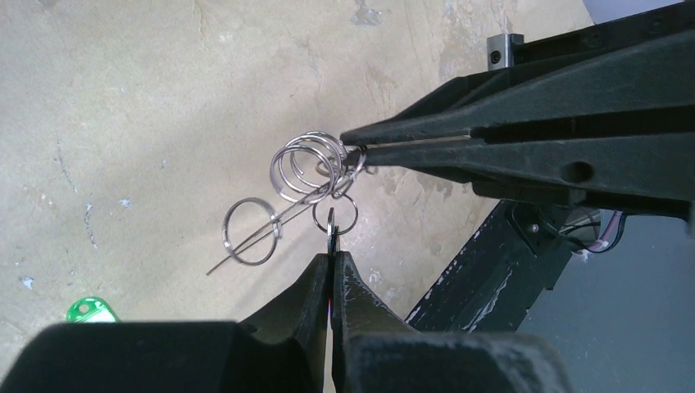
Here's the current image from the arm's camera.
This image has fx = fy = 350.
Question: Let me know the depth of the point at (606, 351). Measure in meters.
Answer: 0.452 m from the camera.

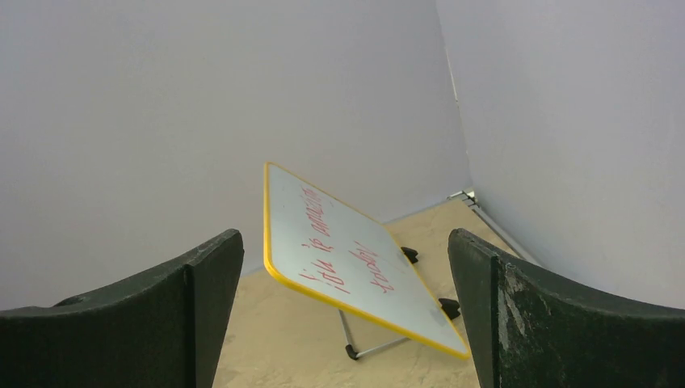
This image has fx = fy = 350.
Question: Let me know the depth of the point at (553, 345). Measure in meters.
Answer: 0.074 m from the camera.

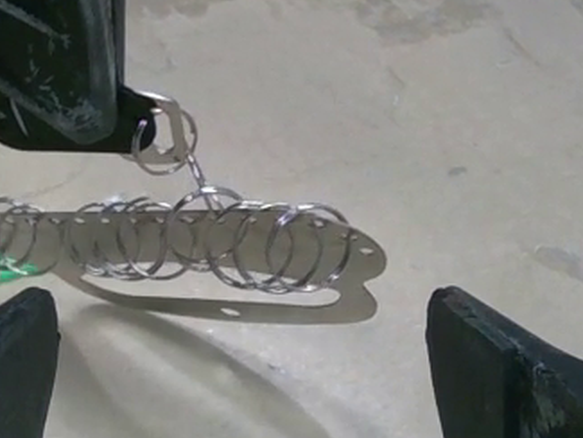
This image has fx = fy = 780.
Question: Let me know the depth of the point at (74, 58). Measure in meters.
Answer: 0.163 m from the camera.

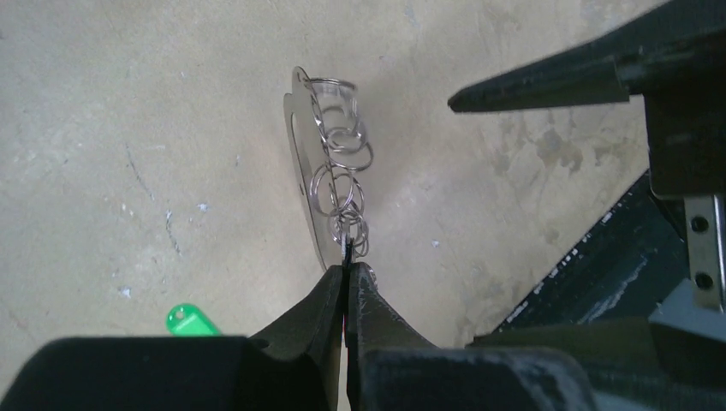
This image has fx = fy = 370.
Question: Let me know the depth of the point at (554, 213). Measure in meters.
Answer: 0.306 m from the camera.

